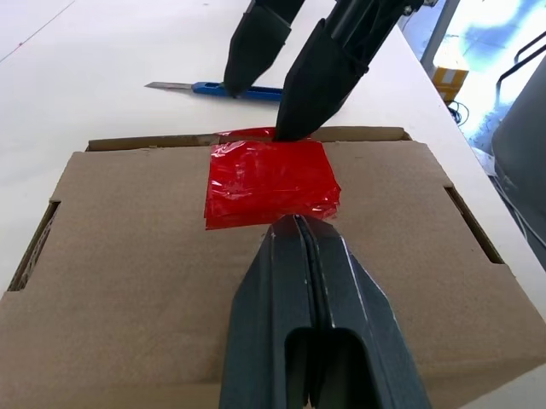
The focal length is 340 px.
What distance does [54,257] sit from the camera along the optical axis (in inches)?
4.11

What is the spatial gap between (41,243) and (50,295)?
0.065 feet

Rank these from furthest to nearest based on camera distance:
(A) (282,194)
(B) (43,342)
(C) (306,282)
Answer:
1. (A) (282,194)
2. (B) (43,342)
3. (C) (306,282)

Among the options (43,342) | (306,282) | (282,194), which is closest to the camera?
(306,282)

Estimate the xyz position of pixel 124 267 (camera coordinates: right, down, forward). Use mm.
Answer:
(-46, 19, 104)

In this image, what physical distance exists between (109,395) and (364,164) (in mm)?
116

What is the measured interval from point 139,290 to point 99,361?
0.069ft

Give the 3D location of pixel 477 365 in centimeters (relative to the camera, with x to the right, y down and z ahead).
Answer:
(5.4, 4.2, 8.7)

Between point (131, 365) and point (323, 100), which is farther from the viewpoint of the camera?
point (323, 100)

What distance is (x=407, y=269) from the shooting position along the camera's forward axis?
0.352 ft

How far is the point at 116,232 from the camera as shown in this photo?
0.113m

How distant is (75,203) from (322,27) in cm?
11.2

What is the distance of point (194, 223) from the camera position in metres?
0.113

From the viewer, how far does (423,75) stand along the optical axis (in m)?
0.406

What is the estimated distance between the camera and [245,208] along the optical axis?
11.6 centimetres

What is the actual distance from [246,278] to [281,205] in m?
0.050

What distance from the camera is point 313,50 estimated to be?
0.129 meters

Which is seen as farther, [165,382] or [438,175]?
[438,175]

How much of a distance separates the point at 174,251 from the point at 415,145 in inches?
4.48

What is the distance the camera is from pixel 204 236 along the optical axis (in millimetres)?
109

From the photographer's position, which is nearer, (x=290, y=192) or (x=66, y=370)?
(x=66, y=370)

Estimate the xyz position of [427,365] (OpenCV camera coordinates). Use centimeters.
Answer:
(4.0, 4.2, 8.6)

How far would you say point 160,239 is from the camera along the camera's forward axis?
0.110 metres
